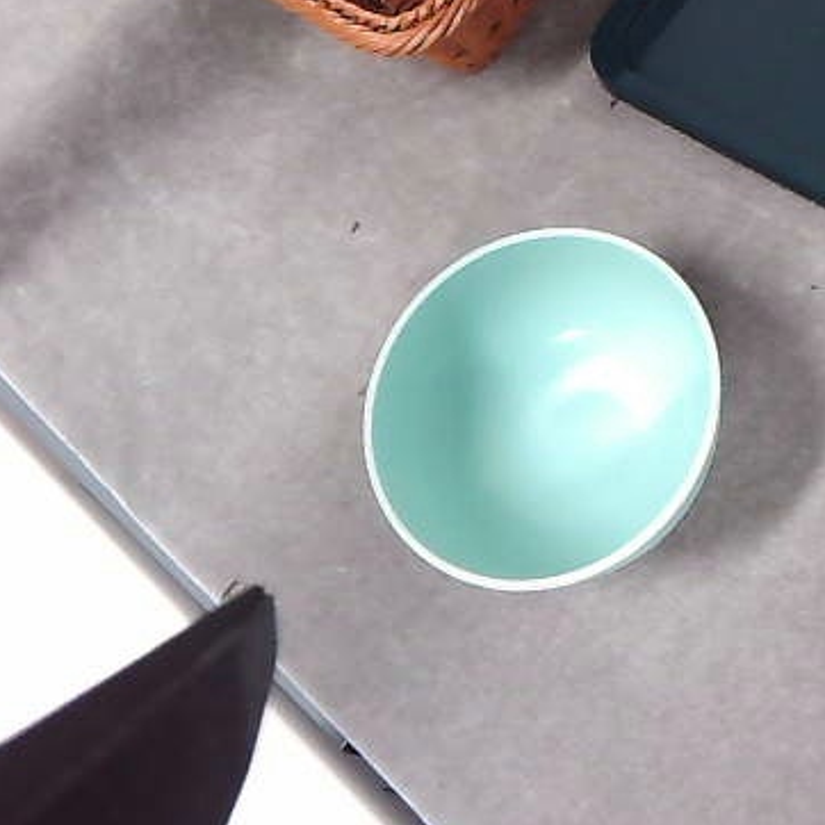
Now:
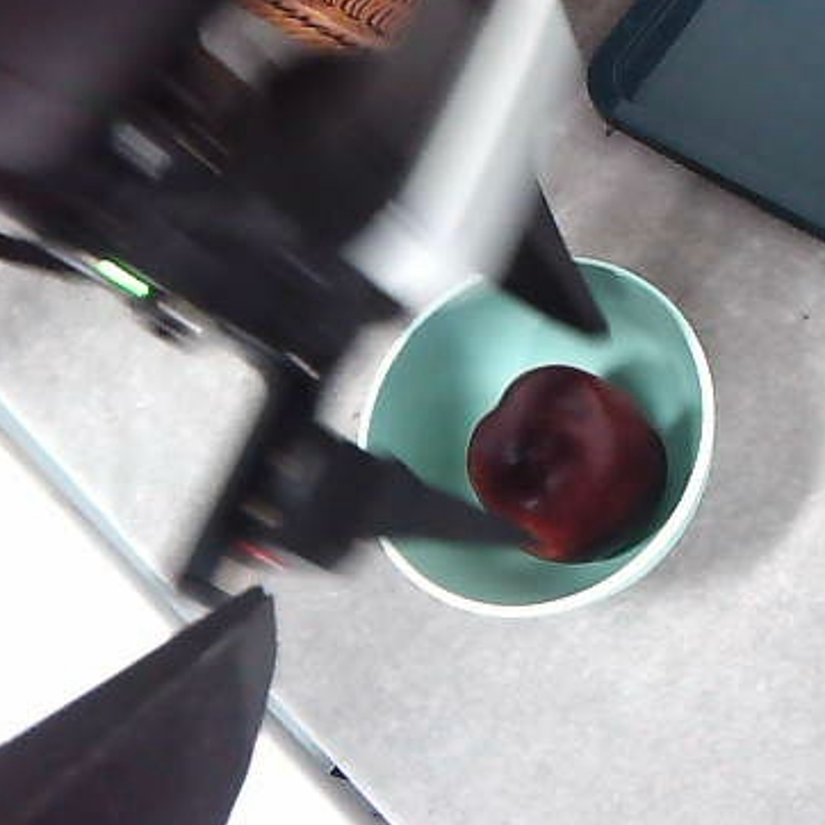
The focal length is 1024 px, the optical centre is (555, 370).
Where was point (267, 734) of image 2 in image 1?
[277, 717]
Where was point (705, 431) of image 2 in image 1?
[711, 404]
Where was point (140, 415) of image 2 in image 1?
[145, 395]
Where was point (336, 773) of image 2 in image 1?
[347, 749]
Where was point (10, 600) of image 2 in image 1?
[19, 580]
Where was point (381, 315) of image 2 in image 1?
moved
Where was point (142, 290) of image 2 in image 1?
moved
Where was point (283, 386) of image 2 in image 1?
moved
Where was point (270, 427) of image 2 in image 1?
moved
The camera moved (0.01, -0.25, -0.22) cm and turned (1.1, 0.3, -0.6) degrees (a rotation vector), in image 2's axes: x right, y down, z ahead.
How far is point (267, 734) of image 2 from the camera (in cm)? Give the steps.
In image 1: (277, 717)
Lens distortion: small
With the camera's turn undone = (277, 717) rotated by (-1.1, -0.3, 0.6) degrees = (266, 737)
Shift in y = 737 - 734 = 3 px, too small to triangulate
Depth ~ 38.0 cm
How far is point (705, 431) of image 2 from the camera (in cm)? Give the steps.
In image 1: (711, 404)
Lens distortion: small
With the camera's turn undone = (711, 404) rotated by (-1.1, -0.3, 0.6) degrees = (705, 425)
Shift in y = 425 - 431 = -6 px, too small to triangulate
Depth ~ 31.1 cm
